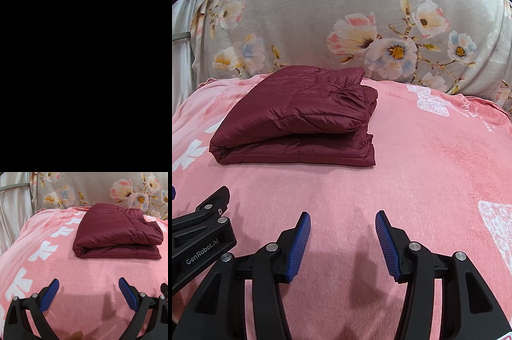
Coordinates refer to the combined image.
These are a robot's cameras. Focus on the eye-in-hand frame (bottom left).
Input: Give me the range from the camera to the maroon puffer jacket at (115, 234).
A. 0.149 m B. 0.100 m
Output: A
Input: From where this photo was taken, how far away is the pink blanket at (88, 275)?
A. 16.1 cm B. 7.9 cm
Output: A
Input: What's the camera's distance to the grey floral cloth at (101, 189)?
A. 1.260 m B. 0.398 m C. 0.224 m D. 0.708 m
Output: B
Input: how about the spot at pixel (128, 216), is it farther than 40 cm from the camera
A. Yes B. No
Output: B
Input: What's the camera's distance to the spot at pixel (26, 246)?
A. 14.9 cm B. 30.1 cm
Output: B
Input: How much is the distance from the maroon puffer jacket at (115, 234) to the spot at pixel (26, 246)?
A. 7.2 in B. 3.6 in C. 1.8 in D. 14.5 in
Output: D
